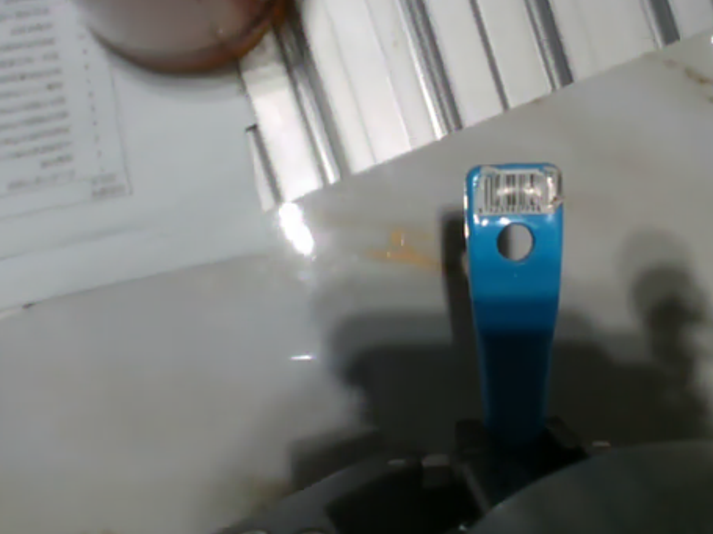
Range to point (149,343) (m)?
Close to 0.251 meters.
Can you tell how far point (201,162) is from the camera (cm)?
The depth is 25.3 centimeters.
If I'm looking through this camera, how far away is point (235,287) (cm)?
25.3 centimeters from the camera.
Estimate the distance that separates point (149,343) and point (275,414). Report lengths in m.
About 0.050 meters apart.
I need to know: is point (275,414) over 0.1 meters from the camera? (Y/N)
Y.
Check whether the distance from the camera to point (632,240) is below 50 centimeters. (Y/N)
Y.
